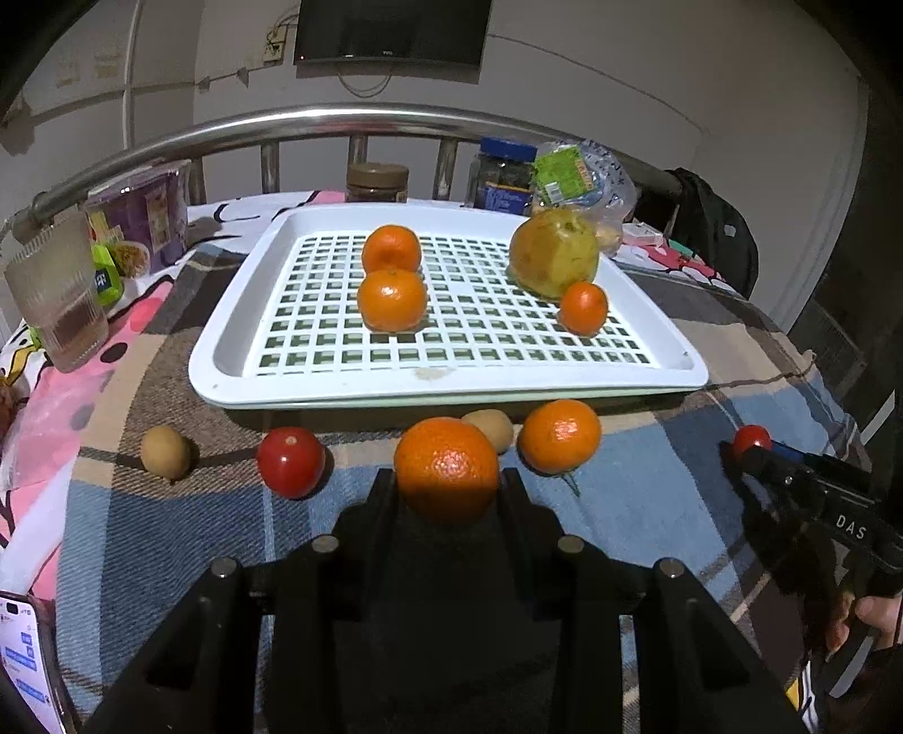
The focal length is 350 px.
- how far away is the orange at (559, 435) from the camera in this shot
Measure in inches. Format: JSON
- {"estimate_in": 6}
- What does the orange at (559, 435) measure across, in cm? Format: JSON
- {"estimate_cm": 4}
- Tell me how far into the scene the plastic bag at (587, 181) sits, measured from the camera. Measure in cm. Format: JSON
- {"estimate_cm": 35}
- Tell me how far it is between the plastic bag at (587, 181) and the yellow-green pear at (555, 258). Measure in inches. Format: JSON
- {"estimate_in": 9}
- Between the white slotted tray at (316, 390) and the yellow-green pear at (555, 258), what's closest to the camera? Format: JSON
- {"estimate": "white slotted tray"}
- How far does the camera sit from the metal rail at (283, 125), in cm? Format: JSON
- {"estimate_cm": 36}
